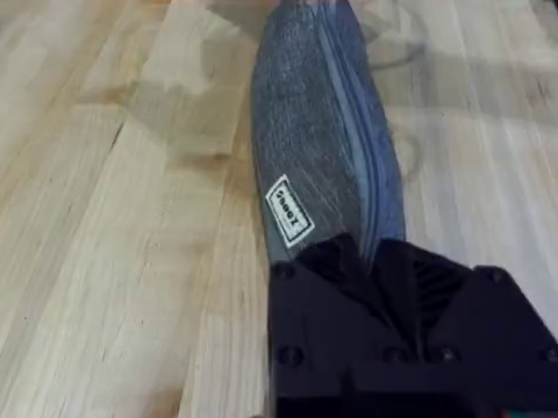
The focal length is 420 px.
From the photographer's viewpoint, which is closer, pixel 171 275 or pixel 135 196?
pixel 171 275

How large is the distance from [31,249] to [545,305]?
0.316 metres

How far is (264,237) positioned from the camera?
274 mm

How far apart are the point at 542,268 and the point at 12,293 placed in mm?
323

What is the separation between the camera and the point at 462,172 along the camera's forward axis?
12.16 inches

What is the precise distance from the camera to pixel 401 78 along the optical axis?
1.199ft

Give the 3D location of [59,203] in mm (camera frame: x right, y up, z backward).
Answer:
(-151, 4, -286)

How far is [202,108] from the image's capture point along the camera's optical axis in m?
0.341

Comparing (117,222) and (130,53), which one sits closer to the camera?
(117,222)

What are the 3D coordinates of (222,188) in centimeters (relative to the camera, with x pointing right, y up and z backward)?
(-4.0, 1.4, -29.6)

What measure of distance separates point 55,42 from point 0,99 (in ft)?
0.266

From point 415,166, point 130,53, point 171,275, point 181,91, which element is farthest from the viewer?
point 130,53

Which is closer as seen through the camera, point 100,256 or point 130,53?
point 100,256

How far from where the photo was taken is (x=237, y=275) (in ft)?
0.848

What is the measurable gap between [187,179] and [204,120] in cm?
6.0

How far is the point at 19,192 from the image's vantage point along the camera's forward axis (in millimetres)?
290

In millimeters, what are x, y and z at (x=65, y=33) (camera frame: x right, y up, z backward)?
(-203, 168, -396)

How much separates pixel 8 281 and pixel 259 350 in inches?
6.29

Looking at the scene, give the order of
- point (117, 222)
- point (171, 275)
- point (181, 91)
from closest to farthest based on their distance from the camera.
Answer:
point (171, 275), point (117, 222), point (181, 91)

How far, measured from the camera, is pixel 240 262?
263 millimetres

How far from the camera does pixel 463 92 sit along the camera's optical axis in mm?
357

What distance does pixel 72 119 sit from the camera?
13.06 inches

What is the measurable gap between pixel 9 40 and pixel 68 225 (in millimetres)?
234
